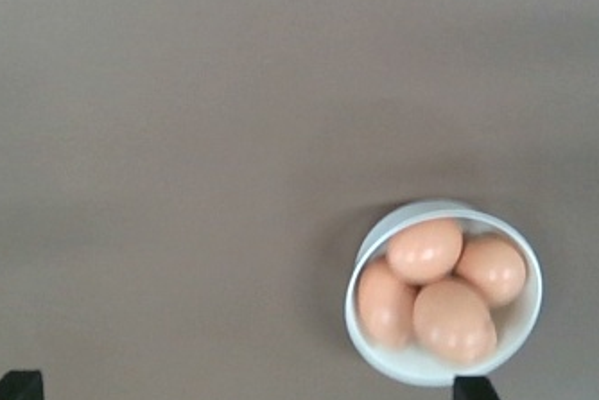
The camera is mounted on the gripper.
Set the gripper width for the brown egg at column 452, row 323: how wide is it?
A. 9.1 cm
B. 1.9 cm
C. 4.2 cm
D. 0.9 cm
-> C
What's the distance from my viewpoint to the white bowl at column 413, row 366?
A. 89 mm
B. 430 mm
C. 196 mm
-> B
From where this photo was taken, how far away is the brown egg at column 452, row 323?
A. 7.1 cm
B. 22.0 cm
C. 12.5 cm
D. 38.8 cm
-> D
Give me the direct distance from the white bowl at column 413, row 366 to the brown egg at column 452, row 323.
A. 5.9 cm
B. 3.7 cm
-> A
